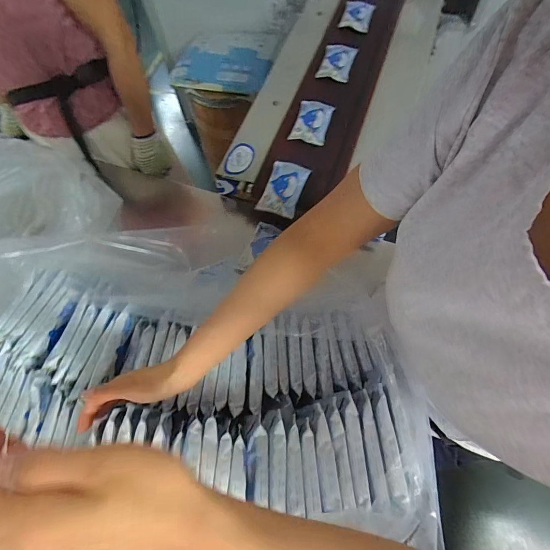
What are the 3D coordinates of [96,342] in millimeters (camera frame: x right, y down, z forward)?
(-267, 100, 496)

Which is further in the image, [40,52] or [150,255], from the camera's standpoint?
[40,52]

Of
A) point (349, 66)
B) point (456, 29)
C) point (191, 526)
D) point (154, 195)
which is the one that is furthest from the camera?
point (456, 29)

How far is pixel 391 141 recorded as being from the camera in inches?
10.92

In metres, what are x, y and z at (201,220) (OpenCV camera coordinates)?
(-0.309, -0.230, 1.397)

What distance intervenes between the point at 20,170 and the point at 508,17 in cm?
100.7

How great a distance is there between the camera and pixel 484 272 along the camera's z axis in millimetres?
206

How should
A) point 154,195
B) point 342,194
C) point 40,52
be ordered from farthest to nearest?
point 154,195, point 40,52, point 342,194

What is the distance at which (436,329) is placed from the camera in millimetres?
255

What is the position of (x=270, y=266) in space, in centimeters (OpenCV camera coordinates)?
(-0.5, -1.0, 38.4)

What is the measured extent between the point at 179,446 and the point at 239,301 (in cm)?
18.5

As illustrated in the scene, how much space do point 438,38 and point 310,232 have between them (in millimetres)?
1281

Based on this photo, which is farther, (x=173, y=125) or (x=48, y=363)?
(x=173, y=125)

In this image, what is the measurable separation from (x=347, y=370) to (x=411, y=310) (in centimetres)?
24.0

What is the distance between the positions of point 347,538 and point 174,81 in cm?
159.6

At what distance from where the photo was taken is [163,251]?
48.1cm

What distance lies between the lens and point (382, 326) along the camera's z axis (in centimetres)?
41.7

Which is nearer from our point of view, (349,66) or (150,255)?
(150,255)

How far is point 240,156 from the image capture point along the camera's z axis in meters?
0.84

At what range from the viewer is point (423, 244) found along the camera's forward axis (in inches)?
10.41

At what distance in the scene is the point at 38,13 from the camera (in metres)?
0.61

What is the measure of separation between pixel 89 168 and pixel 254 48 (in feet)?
2.90

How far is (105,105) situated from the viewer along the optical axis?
0.80 m
